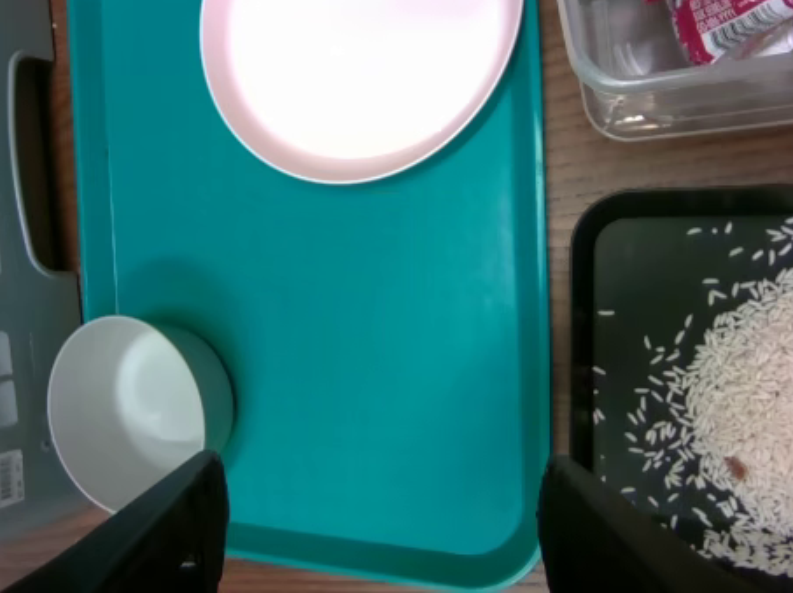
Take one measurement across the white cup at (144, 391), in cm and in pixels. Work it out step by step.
True size ≈ 11.0 cm
Edges: (55, 444), (212, 352)
Apparent size = √((212 − 55)² + (444 − 352)²) = 182 px
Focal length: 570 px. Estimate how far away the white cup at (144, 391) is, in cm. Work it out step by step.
Distance from the camera = focal length × true size ÷ apparent size = 570 × 11.0 ÷ 182 = 34.5 cm
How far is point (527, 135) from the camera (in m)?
0.289
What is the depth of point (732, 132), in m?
0.261
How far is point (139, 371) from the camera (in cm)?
38.0
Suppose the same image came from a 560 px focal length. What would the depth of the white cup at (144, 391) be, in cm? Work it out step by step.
Distance from the camera = focal length × true size ÷ apparent size = 560 × 11.0 ÷ 182 = 33.8 cm
